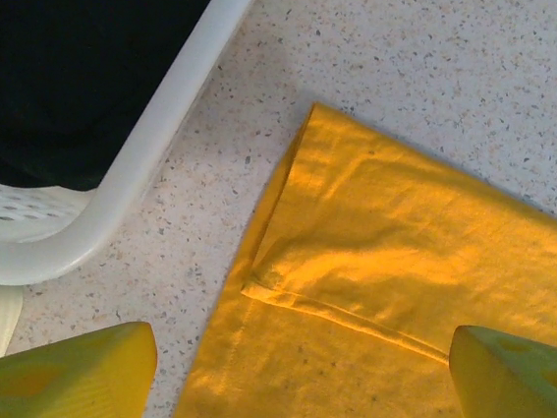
What lateral offset do the fingertips have to make up to be aligned with the white basket seen at <18, 232>? [metres] Roughly is fine. Digits only. Count right as positive.
Answer:
-0.11
What's the distance from my viewpoint to the white basket seen at <18, 232>? [metres] Roughly is fine. Digits only.
Answer:
0.14
